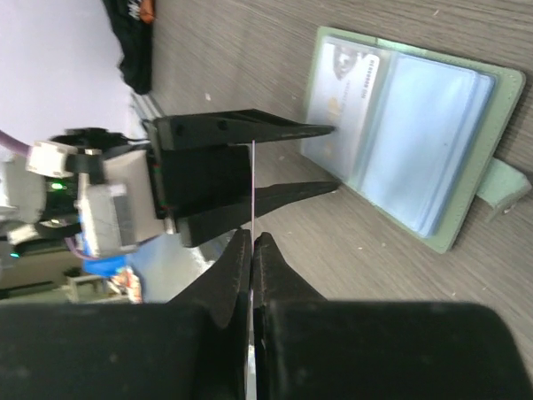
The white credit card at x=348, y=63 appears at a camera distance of 26.4 cm.
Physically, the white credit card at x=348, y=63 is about 9.4 cm in length.
